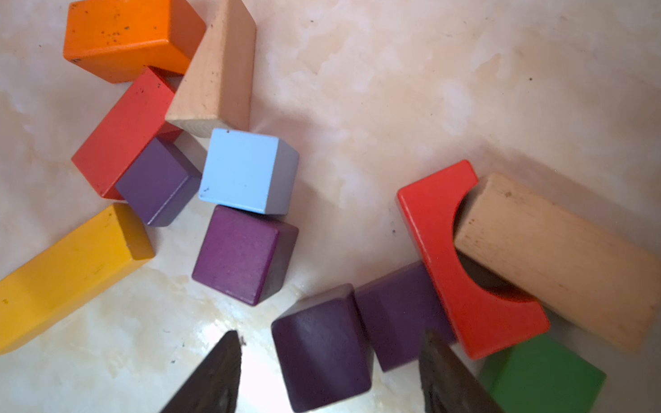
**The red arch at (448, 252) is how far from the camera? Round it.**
Around 11 centimeters.

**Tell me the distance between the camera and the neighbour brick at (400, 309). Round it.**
Around 12 centimeters.

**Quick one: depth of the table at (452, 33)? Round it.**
Around 14 centimeters.

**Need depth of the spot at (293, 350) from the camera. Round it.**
Around 11 centimeters.

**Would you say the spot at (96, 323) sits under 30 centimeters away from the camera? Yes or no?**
Yes.

